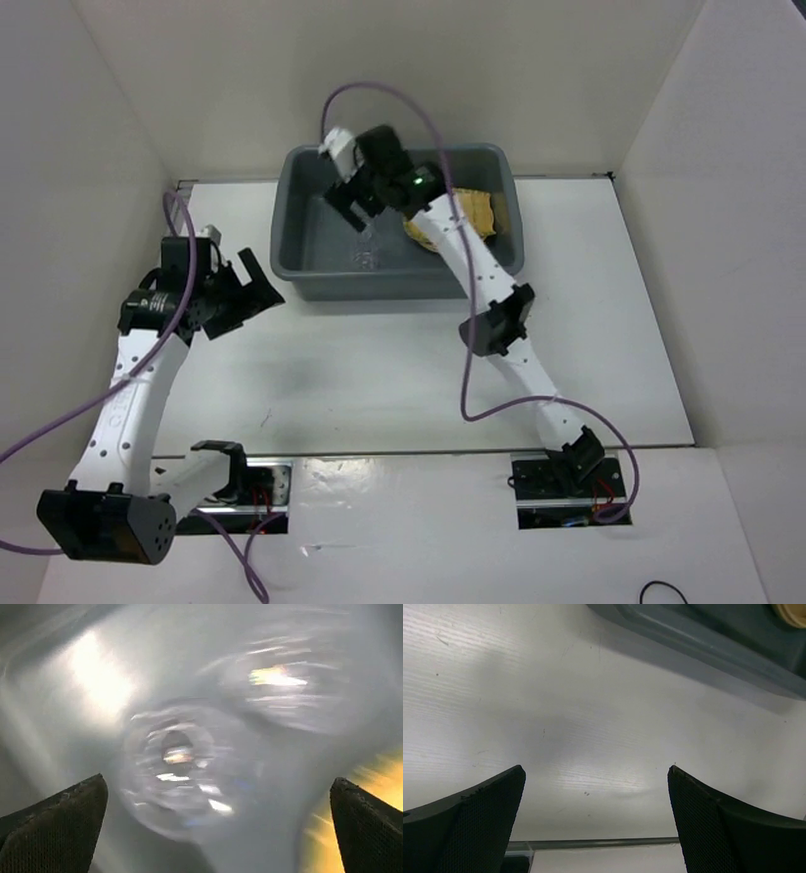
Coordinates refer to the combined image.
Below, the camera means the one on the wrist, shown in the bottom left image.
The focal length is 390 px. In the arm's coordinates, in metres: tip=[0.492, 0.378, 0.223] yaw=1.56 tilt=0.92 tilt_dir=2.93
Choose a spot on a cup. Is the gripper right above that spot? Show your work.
Cup: at (185, 765)
Spot straight below the gripper: (172, 762)
Offset right in the picture ≈ 0.011 m
Offset up in the picture ≈ -0.003 m
Picture right, in the arm's axes = (cos(yaw), sin(yaw)) = (cos(1.56), sin(1.56)) = (0.011, 1.000)
Picture up, in the arm's axes = (-sin(yaw), cos(yaw)) = (-1.000, 0.011)
Move = offset right × picture right + offset up × picture up = 0.011 × (0.011, 1.000) + (-0.003) × (-1.000, 0.011) = (0.003, 0.011) m
New position = tip + move = (0.492, 0.378) + (0.003, 0.011) = (0.495, 0.389) m
Distance to move = √(0.003² + 0.011²) = 0.011 m
Lined up (within 0.02 m)? 0.011 < 0.02, so yes
